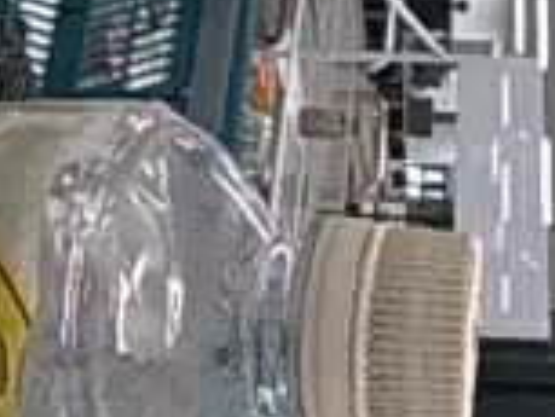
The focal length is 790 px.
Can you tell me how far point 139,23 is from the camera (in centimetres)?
64.1

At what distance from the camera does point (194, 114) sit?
0.599 meters

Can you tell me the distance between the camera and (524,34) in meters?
8.648

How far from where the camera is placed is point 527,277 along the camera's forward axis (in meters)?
1.583

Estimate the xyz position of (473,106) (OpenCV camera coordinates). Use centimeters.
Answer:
(44.9, -22.9, 179.5)

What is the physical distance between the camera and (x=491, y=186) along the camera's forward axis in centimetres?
169.1

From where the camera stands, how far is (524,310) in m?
1.552

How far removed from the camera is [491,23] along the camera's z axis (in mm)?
8786

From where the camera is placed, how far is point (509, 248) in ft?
5.308

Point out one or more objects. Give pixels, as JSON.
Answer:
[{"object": "clear bottle", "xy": [143, 320]}]
